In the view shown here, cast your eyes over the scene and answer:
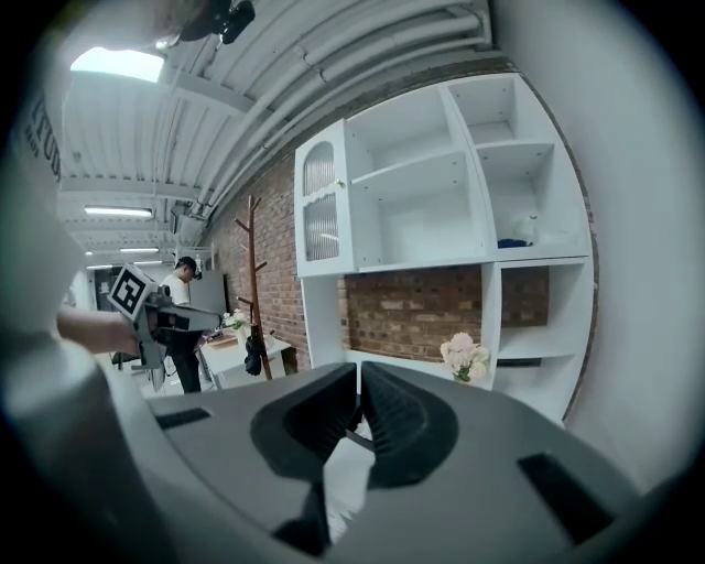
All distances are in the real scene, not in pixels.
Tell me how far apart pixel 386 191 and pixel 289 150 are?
4.185 feet

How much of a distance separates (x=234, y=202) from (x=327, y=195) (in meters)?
2.249

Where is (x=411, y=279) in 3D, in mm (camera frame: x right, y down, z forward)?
(258, -11, 768)

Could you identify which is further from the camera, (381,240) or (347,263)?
(381,240)

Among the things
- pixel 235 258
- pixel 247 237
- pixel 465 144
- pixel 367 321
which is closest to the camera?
pixel 465 144

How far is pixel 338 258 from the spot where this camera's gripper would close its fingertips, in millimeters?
492

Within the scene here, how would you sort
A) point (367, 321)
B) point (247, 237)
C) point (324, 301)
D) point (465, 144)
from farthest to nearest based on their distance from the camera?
1. point (247, 237)
2. point (367, 321)
3. point (324, 301)
4. point (465, 144)

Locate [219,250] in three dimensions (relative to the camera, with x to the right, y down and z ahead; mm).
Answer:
(-2302, -520, 2299)

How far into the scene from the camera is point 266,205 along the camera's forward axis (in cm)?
141.1

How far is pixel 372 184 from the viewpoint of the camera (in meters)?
0.553

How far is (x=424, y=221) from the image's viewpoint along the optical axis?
25.33 inches

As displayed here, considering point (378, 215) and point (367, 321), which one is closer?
point (378, 215)

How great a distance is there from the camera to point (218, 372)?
0.782 m

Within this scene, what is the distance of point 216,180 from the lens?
150.3cm

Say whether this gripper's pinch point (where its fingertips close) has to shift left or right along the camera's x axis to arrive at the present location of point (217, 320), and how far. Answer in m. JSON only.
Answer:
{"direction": "left", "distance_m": 0.228}

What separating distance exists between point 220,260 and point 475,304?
10.615 ft

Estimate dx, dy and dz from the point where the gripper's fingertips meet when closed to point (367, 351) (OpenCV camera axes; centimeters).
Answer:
(6.7, 36.0, 82.4)

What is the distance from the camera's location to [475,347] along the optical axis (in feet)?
1.256

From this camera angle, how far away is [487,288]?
0.454m

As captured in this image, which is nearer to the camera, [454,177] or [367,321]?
[454,177]

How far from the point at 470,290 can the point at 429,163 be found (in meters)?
0.524

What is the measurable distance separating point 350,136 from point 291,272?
38.90 inches

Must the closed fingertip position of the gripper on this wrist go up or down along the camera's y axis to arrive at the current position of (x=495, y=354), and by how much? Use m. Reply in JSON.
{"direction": "down", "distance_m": 0.143}

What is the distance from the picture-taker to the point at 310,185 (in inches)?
25.24

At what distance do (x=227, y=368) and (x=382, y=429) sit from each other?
123.2cm

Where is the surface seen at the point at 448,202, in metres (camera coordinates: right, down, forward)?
(0.369, -0.320, 0.583)

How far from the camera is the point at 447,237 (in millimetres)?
601
